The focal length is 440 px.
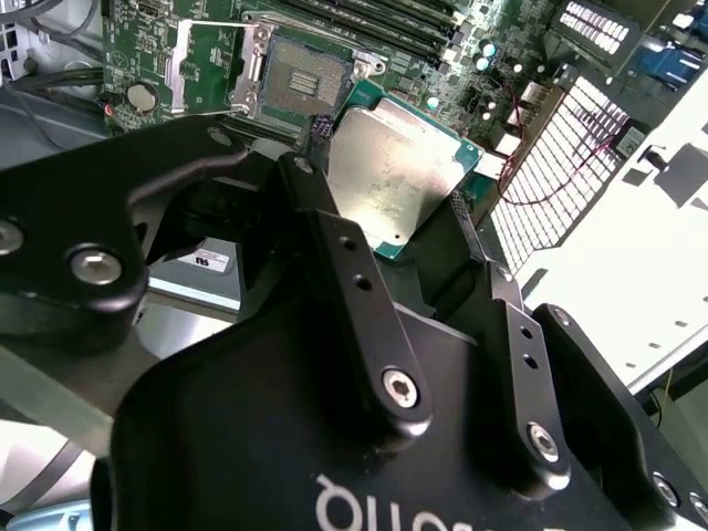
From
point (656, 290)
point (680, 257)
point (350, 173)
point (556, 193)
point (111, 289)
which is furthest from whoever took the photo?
point (656, 290)

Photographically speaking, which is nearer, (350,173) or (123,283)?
(123,283)

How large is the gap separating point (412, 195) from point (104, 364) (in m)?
0.113

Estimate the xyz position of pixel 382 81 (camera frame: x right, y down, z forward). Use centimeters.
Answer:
(2.2, -13.1, 31.5)

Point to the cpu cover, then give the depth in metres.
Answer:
[211, 61], 0.312 metres

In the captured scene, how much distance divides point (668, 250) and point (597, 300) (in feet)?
0.268

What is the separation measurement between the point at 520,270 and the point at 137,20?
301 mm

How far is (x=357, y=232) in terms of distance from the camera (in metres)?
0.098

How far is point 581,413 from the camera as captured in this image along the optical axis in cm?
10.6

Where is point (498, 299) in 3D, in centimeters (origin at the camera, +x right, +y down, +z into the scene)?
(3.8, 0.9, 11.2)

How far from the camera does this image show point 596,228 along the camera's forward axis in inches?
8.26

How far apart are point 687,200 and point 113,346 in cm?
41.0

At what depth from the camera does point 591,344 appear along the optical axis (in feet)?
0.390

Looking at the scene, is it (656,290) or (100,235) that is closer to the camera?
(100,235)

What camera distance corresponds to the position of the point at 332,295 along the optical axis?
0.079 meters

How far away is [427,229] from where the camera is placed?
160mm

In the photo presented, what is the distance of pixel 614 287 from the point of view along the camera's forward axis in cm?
45.1

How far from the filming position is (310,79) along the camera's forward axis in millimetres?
314
